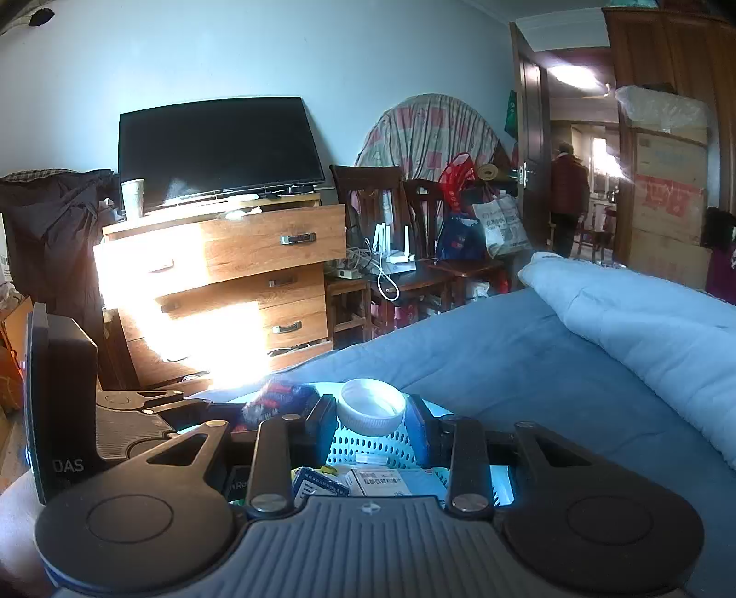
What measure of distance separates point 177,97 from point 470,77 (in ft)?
6.234

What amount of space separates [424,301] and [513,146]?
1623 millimetres

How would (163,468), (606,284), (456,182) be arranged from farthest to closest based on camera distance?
1. (456,182)
2. (606,284)
3. (163,468)

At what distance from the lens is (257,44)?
1.215m

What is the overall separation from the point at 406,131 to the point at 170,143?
129.9 cm

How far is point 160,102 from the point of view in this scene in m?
1.093

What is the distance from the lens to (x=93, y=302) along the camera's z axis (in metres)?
0.910

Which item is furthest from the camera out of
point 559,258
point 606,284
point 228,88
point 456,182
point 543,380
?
point 456,182

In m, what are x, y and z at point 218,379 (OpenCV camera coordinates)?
(-0.595, 0.227, 1.240)

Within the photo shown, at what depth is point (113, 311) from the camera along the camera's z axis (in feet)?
3.270

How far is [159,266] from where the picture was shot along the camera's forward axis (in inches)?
33.49

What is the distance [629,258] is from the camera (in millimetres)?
1308

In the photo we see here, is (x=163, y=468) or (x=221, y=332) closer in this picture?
(x=163, y=468)

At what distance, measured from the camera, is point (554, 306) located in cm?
92.4

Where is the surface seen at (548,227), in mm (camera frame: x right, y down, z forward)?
(1359, -713, 2334)

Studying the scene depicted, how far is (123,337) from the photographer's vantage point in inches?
40.61

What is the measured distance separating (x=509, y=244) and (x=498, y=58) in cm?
161.1

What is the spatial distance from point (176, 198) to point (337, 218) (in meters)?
0.653

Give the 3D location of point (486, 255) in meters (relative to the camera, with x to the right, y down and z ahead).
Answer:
(0.680, -0.386, 1.924)

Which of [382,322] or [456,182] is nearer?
[382,322]

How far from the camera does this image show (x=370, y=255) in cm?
159.5

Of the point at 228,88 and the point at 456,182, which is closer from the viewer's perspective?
the point at 228,88

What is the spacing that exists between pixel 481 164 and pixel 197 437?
2.493 meters
